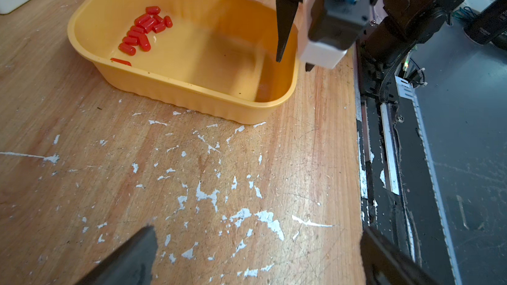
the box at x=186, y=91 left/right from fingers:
Left: 2.9 inches
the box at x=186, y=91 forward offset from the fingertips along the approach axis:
5.7 inches
